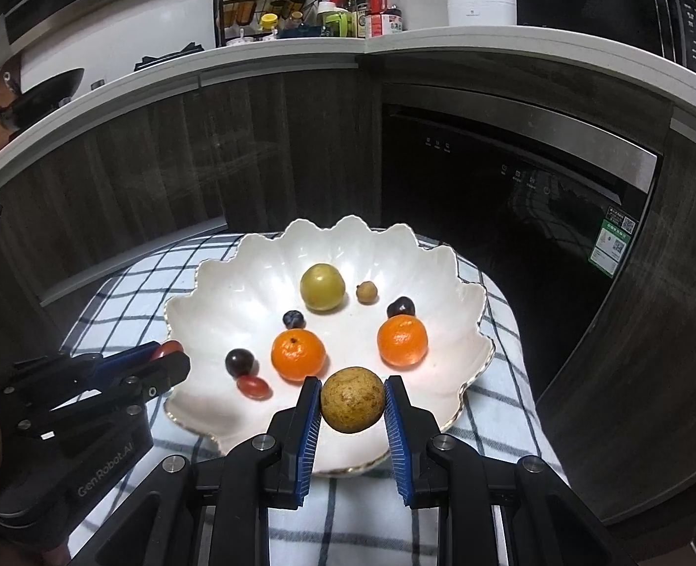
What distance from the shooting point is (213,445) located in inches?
8.31

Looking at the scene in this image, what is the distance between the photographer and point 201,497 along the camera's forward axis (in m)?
0.058

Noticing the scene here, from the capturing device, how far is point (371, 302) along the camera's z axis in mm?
332

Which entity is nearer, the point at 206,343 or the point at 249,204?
the point at 206,343

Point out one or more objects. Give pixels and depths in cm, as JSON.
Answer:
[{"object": "bowl", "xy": [466, 284], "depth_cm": 25.9}, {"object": "tan round fruit", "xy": [353, 399], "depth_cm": 10.4}, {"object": "dark grape", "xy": [240, 362], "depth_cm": 25.0}, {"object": "red tomato", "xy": [167, 349], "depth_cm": 15.7}, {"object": "mandarins", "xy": [297, 356], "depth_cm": 24.1}]

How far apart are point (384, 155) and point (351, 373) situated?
2.309 ft

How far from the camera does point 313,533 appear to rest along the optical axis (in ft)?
0.512

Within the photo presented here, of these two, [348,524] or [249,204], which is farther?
[249,204]

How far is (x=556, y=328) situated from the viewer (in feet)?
1.337

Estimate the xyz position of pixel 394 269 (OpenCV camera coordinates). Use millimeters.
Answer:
(52, -15, 333)

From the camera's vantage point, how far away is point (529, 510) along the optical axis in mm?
45

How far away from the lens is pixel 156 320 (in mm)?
332

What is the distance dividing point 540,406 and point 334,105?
793mm

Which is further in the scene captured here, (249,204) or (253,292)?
(249,204)

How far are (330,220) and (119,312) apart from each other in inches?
23.34

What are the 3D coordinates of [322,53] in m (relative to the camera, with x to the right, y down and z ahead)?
(-0.057, -0.514, 0.531)

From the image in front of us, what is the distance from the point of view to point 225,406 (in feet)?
0.741

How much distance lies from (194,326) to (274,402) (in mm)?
110
